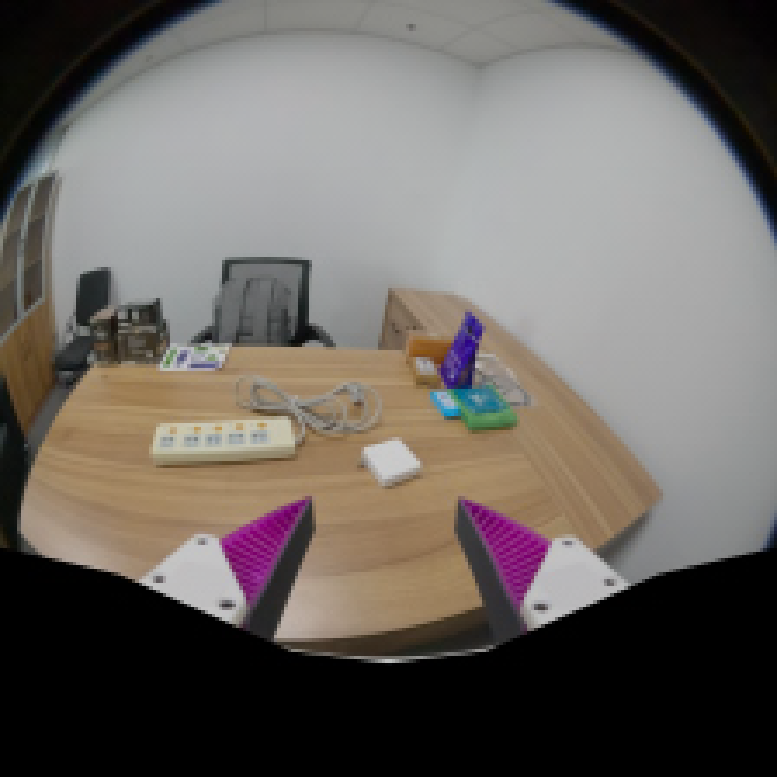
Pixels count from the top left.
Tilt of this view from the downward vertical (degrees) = 58
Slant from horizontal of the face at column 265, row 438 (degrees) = 3
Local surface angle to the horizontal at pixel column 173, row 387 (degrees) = 0
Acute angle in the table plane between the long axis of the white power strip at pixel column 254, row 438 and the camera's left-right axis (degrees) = 22
